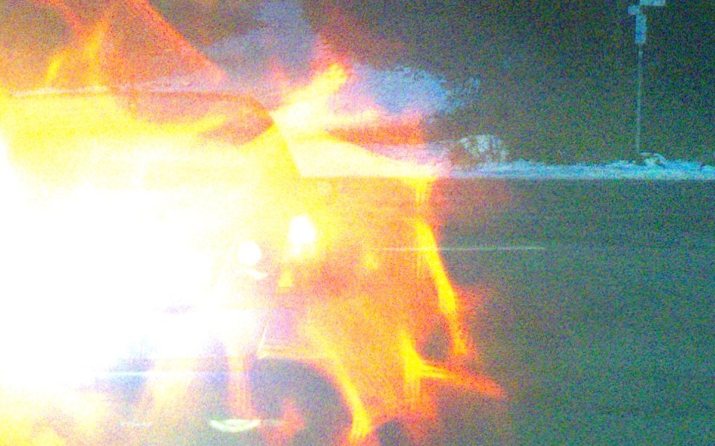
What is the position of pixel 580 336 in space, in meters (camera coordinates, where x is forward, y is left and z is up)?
(15.45, -1.34, -0.68)

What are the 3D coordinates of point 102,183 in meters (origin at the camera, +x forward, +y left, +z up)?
(9.52, 0.96, 0.15)

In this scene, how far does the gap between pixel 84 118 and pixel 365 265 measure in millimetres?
1194

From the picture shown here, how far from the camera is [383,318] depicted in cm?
961

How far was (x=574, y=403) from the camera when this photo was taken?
12.6 metres

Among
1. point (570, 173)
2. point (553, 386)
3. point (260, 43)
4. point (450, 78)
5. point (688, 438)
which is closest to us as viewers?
point (260, 43)

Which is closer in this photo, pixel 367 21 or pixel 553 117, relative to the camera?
pixel 553 117

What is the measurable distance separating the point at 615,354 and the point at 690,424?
275 centimetres

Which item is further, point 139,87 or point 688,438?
point 688,438

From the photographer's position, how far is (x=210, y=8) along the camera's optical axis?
959 centimetres

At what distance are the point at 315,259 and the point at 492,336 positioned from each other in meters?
5.88

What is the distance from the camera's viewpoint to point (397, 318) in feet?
30.6

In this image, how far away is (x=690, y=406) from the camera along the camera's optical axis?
12.6 meters

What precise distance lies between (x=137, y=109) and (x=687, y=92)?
108 feet

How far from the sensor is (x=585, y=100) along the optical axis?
41.6 metres

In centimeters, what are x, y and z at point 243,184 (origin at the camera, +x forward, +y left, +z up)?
(955, 43, 14)

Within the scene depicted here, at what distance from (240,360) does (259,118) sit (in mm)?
983

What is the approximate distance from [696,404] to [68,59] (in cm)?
434

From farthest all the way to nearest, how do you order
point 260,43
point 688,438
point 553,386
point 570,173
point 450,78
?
point 450,78, point 570,173, point 553,386, point 688,438, point 260,43

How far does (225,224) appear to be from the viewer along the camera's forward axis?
31.9 ft

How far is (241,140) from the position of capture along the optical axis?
957cm

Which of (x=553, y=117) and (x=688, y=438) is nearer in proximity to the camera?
(x=688, y=438)

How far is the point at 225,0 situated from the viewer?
9.49 m
